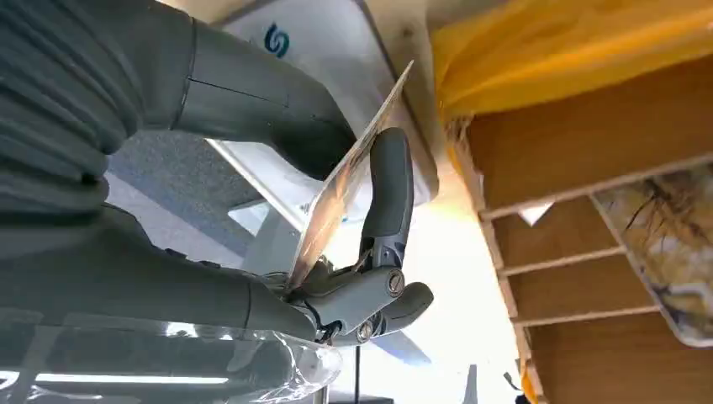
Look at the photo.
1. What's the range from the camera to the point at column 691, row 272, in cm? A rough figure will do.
Roughly 9cm from the viewpoint.
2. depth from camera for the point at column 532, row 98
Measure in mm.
Close to 109mm.
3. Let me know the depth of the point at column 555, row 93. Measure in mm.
It's about 107mm away.
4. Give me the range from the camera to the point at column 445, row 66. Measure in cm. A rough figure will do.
13cm or so.
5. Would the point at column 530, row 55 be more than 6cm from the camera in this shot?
Yes.
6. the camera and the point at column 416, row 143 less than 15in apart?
Yes.
